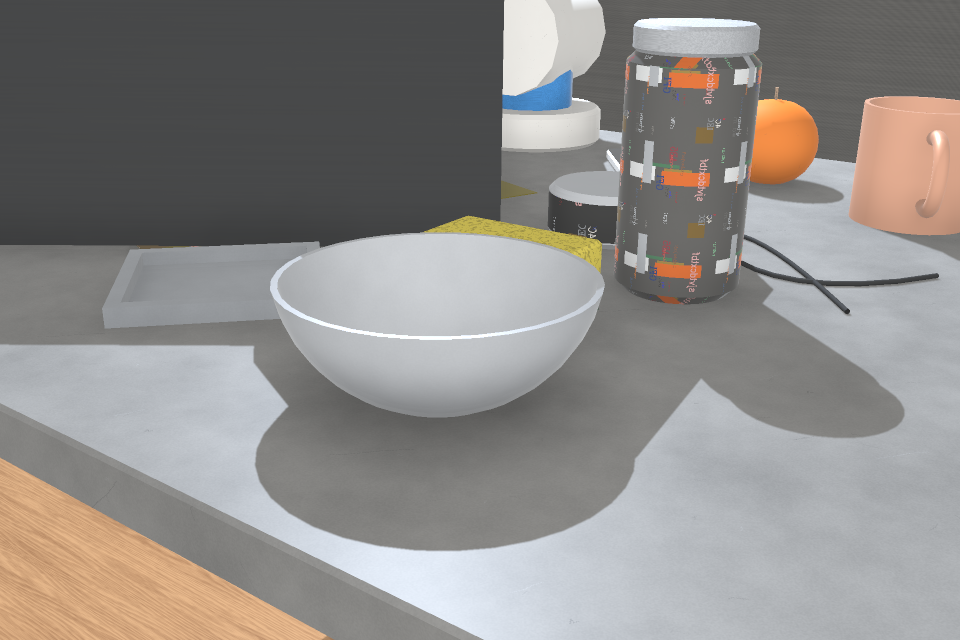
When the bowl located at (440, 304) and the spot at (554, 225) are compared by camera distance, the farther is the spot at (554, 225).
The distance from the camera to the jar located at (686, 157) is 52.4 centimeters.
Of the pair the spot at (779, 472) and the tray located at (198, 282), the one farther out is the tray located at (198, 282).
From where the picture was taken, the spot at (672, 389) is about 45.3 centimeters away.
